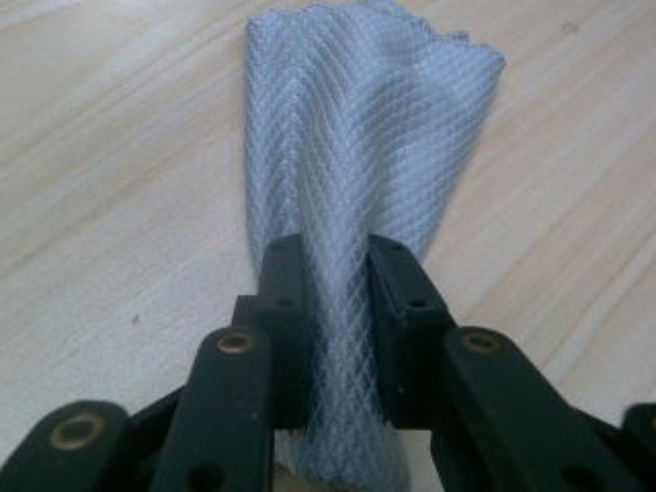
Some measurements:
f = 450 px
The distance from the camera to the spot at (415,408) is 0.078 metres.
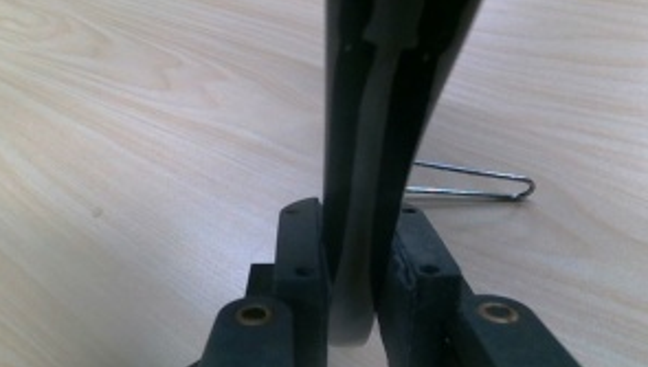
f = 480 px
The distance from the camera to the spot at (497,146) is 0.223 metres.
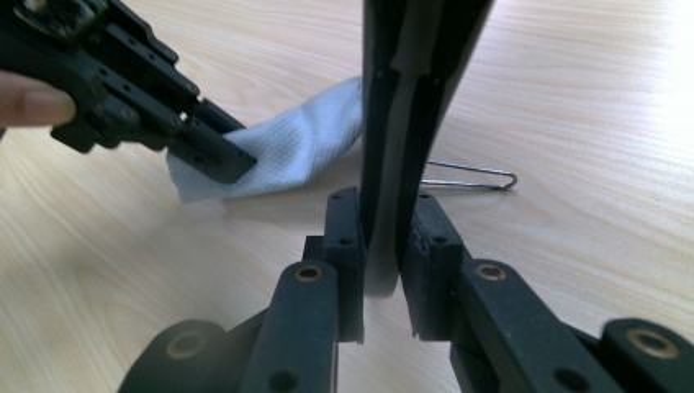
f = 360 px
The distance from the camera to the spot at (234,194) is 0.207 metres.
